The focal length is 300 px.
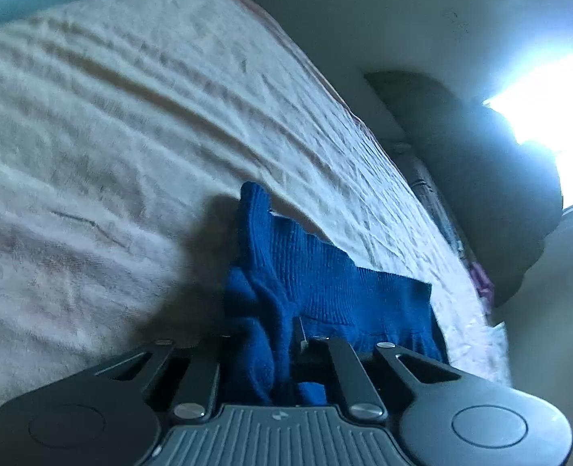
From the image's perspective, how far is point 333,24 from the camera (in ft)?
3.512

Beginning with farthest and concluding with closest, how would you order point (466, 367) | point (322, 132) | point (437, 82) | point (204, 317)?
point (437, 82) > point (466, 367) > point (322, 132) > point (204, 317)

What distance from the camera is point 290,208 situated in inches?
8.83

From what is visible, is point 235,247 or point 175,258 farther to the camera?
point 235,247

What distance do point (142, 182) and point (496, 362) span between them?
1349 mm

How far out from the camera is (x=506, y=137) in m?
1.220

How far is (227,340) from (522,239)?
7.354 feet

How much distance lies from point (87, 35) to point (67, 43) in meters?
0.020

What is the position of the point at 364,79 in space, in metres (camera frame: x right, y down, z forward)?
(0.358, -0.710, 1.224)

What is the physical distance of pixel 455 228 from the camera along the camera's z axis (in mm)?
1341

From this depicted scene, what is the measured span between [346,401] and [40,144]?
0.499 feet

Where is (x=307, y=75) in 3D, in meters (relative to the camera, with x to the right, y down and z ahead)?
(0.036, -0.257, 0.441)

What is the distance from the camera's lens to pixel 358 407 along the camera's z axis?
0.060 m

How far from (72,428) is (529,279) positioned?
9.111ft

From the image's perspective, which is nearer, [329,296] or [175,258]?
[175,258]

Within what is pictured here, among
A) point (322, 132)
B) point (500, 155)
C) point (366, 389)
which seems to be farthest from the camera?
point (500, 155)

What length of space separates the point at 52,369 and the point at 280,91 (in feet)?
1.101

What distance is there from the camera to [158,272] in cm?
12.6

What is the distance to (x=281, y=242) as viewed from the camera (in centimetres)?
17.8

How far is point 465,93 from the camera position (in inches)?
45.02

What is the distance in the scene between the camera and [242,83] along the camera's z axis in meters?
0.260

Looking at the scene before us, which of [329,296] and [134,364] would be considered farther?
[329,296]

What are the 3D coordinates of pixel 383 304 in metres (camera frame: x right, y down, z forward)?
(0.090, 0.065, 0.262)
